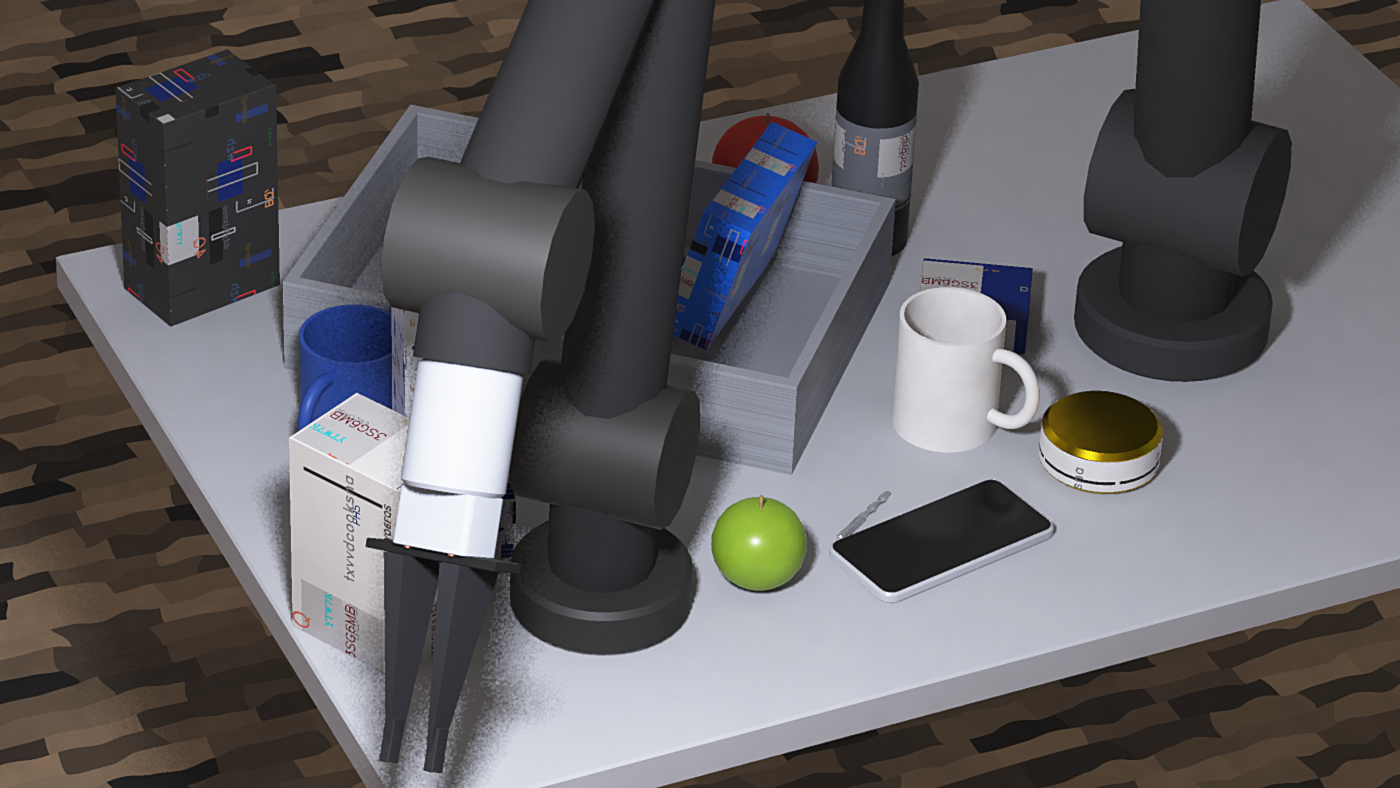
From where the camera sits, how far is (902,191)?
131.30 inches

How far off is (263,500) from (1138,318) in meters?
0.653

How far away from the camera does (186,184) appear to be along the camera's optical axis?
3.192m

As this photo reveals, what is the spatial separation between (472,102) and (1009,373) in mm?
1622

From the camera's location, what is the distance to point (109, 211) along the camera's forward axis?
4.561 m

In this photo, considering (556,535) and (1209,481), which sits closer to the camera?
(556,535)

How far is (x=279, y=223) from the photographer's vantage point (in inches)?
132.66

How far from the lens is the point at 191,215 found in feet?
10.530

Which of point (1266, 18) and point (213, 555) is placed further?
point (213, 555)

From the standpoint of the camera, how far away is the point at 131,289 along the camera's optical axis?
3279 mm

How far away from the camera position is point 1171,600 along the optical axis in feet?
9.915

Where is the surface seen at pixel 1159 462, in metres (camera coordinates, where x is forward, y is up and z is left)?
(3.142, -0.048, -0.323)

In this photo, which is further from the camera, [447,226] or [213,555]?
[213,555]

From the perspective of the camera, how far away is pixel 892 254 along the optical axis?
3362 mm

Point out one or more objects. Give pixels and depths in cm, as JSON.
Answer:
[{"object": "box", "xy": [198, 186], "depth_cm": 320.0}, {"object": "mug", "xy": [954, 371], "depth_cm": 311.6}]

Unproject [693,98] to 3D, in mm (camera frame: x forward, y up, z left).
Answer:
(2821, 187, 4)

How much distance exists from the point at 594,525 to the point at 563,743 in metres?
0.147

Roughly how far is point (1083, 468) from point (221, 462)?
0.600 metres
